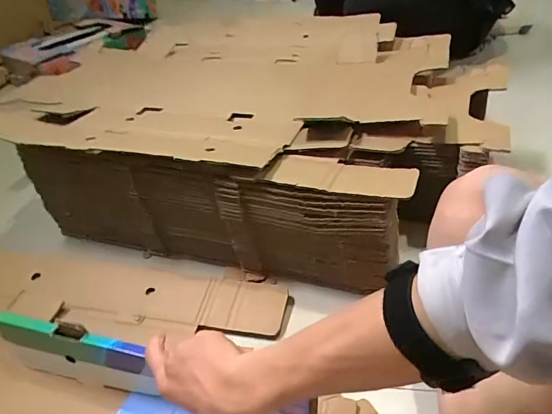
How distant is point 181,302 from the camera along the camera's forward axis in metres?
0.582

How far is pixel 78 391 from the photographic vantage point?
1.615 feet

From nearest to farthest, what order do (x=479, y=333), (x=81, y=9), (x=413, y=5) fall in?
(x=479, y=333)
(x=413, y=5)
(x=81, y=9)

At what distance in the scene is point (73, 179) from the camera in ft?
2.194

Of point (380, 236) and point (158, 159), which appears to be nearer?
point (380, 236)

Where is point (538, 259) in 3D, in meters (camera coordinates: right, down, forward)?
(0.123, 0.025, 0.179)

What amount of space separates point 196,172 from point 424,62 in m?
0.587

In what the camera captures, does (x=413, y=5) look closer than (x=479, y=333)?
No

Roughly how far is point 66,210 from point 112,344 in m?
0.358

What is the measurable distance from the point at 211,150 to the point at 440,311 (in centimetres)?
42.3

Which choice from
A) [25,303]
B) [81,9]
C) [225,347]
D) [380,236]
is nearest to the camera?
[225,347]

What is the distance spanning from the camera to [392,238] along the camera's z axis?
0.489m

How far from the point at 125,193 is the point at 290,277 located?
0.949 ft

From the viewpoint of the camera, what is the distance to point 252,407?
12.11 inches

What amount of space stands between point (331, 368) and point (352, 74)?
66.5 cm

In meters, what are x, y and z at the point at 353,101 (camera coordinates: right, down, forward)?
(0.160, -0.216, 0.822)

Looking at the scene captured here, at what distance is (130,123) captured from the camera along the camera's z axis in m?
0.679

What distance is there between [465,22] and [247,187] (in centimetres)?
107.3

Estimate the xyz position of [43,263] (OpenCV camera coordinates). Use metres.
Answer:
(-0.377, 0.093, 0.672)

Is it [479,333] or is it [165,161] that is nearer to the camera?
[479,333]

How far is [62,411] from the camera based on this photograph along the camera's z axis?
480 mm

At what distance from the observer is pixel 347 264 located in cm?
54.0

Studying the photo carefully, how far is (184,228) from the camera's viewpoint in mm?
619
